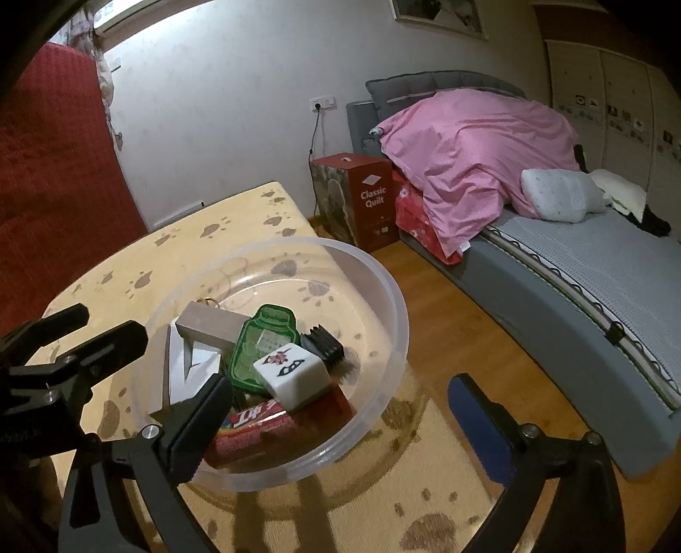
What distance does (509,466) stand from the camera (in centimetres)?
5.3

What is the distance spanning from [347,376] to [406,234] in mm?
1403

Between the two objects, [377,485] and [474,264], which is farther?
[474,264]

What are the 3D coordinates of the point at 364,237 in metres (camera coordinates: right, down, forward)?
(0.132, -0.359, 1.466)

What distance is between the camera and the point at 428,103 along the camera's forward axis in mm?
1198

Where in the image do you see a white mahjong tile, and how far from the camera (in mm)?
[294,370], 124 mm

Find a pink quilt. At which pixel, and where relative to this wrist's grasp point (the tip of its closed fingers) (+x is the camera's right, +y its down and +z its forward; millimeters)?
(476, 141), offset (540, -675, 680)

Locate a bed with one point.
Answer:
[574, 263]

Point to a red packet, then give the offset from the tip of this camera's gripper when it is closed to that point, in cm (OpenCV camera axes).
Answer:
[259,421], offset (-4.5, 2.9, -0.2)

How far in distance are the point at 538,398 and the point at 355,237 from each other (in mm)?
1224

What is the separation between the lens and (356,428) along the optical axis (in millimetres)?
119

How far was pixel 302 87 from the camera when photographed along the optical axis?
4.186ft

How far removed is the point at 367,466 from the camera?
0.425 ft

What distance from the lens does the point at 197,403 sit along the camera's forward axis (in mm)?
79

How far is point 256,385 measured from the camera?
150 mm

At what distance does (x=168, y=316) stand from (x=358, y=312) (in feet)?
0.604

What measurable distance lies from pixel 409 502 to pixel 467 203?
1.068 meters

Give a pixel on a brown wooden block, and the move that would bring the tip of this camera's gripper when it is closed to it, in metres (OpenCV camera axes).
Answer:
(209, 325), offset (-0.102, -0.018, 0.052)

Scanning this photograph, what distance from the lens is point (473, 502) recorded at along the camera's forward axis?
100 mm

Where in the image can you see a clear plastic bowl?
(395, 298)

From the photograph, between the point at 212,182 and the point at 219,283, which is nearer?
the point at 219,283

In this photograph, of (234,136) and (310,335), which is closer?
(310,335)

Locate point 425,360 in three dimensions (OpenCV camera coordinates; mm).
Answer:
(319, 230, 952)
